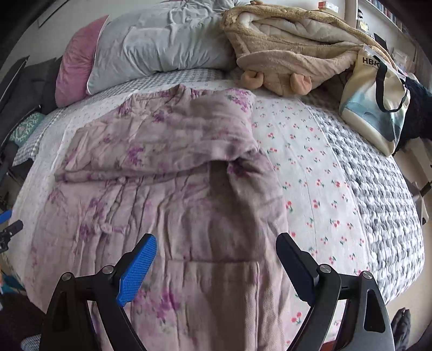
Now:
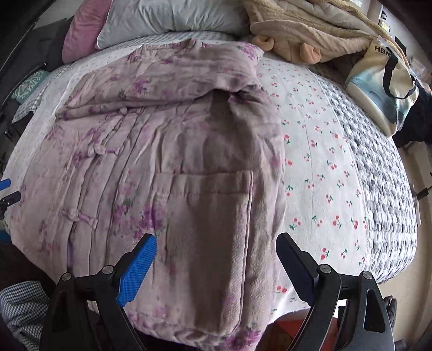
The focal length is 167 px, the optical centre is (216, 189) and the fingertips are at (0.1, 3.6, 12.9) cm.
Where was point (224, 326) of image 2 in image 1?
out of view
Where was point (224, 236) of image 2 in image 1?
[237, 318]
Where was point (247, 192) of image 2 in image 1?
[254, 283]
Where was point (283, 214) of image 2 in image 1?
[288, 291]
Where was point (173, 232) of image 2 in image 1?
[192, 312]
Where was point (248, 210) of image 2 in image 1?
[257, 297]
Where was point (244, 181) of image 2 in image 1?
[251, 272]
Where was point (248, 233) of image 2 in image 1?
[258, 315]
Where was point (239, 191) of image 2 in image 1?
[247, 282]
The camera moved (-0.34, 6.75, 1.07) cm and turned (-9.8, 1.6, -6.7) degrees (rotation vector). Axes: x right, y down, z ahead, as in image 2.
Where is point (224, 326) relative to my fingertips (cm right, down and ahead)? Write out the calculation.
Match in image 1: out of view, so can't triangulate
Depth ≈ 11.7 cm
Right of the camera ≈ 0.8 cm
Down from the camera ≈ 12.9 cm
From the fingertips = (right, down, depth) − fingertips = (0.8, 12.9, 11.7) − (0.1, 3.6, 12.9) = (0.7, 9.3, -1.2) cm
If I closed now, would that point be between the fingertips? no
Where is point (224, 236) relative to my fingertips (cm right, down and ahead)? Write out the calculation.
Match in image 1: (237, 318)
Lens distortion: too large to triangulate
Depth ≈ 14.2 cm
Right of the camera = (x − centre x) × depth ÷ focal length = (224 − 216) × 14.2 ÷ 167 = 0.7 cm
Down from the camera = (y − centre y) × depth ÷ focal length = (236 − 189) × 14.2 ÷ 167 = 4.0 cm
From the fingertips = (right, down, depth) − fingertips = (0.7, 4.0, 14.2) − (0.1, 3.6, 12.9) = (0.6, 0.4, 1.3) cm
If I closed now, would that point be between the fingertips? maybe
